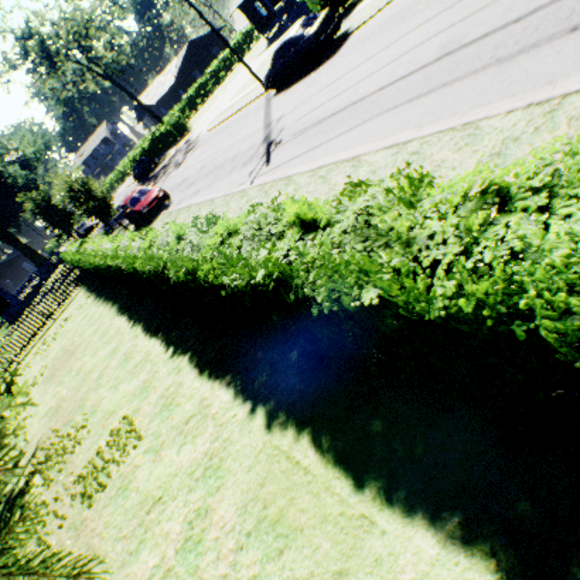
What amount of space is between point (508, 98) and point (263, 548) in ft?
22.5

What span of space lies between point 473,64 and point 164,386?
8.45 metres

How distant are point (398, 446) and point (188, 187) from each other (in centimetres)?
2020

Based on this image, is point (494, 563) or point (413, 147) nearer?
point (494, 563)

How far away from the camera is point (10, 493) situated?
37.4 ft

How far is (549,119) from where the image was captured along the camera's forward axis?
5738 millimetres

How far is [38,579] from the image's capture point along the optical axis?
2.23m

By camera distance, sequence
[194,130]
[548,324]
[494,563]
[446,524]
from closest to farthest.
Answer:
[548,324]
[494,563]
[446,524]
[194,130]

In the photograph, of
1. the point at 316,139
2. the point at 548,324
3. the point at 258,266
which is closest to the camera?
the point at 548,324

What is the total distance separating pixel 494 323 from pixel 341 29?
2091 centimetres

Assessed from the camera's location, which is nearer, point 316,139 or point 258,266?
point 258,266

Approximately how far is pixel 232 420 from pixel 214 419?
1.62 feet

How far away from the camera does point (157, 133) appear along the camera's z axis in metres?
47.2

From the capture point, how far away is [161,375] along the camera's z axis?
30.7ft

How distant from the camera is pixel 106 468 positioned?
27.5 ft

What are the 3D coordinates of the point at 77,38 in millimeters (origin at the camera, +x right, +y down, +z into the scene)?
(-20742, -24456, 40968)

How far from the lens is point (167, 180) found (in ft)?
101

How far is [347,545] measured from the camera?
4.13 meters

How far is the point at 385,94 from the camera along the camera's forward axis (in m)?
10.7

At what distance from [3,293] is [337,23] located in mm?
52601

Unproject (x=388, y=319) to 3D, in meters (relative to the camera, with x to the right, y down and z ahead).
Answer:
(0.73, 0.21, 3.55)

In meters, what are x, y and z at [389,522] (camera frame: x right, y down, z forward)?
(0.81, 1.93, 4.00)
